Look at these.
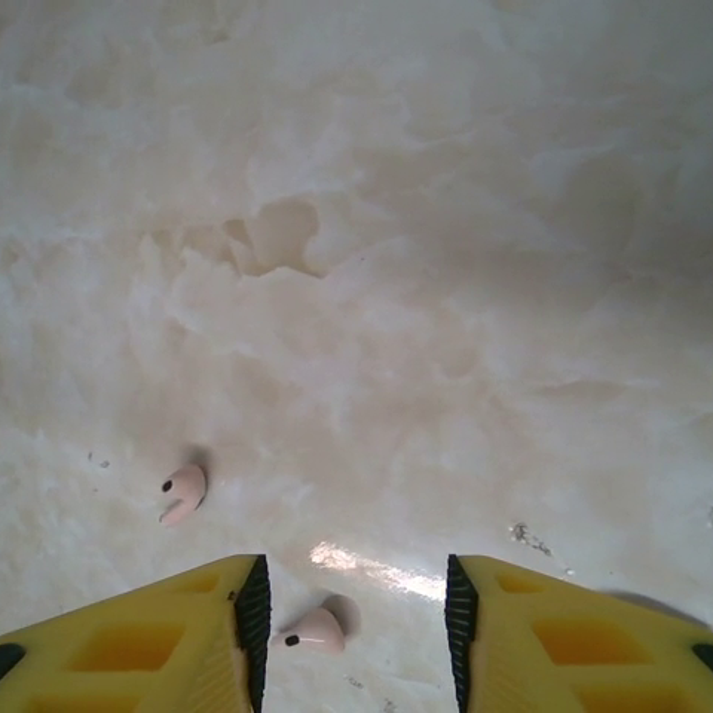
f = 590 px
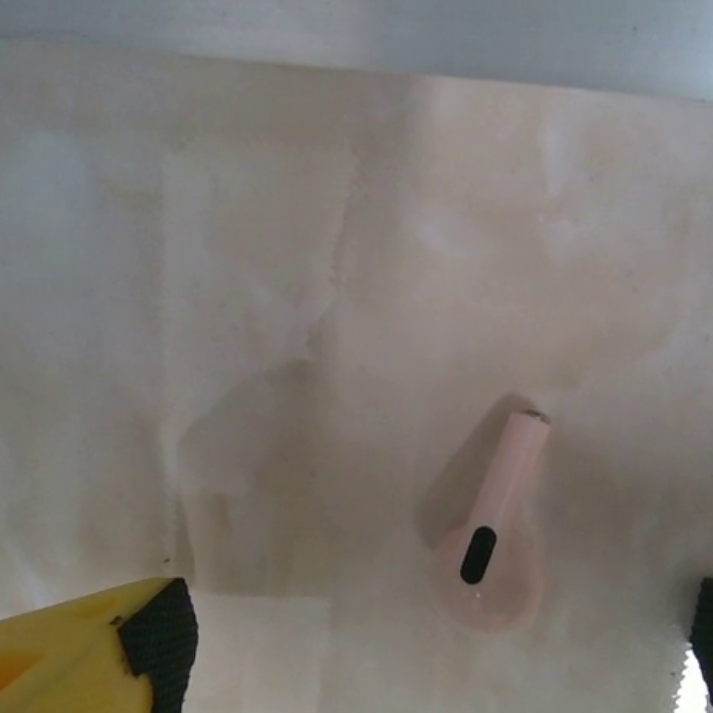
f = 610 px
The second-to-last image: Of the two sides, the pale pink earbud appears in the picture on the left.
